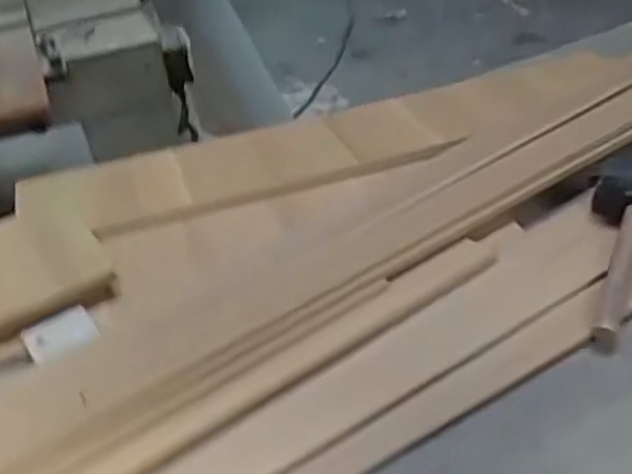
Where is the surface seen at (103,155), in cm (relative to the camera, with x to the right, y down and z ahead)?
(-37.5, -14.4, 136.3)

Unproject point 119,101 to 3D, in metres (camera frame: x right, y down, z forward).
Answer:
(-0.325, -0.223, 1.273)

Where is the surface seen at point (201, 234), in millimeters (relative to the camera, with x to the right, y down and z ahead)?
(-146, -3, 979)

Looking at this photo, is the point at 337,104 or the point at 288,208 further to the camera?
the point at 337,104

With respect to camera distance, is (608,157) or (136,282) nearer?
(136,282)

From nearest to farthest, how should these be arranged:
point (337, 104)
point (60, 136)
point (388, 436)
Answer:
point (388, 436)
point (60, 136)
point (337, 104)

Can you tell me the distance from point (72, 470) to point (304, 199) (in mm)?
467

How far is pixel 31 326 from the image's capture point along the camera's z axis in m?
0.864

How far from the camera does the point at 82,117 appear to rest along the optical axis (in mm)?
1291

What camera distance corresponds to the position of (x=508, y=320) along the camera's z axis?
2.747 feet

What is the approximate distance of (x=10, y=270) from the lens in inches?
36.15

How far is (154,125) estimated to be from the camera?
133.1 cm

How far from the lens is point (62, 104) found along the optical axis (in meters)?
1.263

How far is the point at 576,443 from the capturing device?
0.746m

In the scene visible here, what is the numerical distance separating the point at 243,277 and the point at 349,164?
0.747ft

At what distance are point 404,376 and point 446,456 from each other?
0.313 ft

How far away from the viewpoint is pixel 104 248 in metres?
0.933

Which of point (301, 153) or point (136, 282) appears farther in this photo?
point (301, 153)

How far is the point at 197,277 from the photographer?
0.966m

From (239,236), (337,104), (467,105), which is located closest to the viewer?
(239,236)

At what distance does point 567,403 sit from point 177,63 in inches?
35.52

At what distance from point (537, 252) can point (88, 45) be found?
0.801 metres

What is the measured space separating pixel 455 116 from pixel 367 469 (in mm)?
544
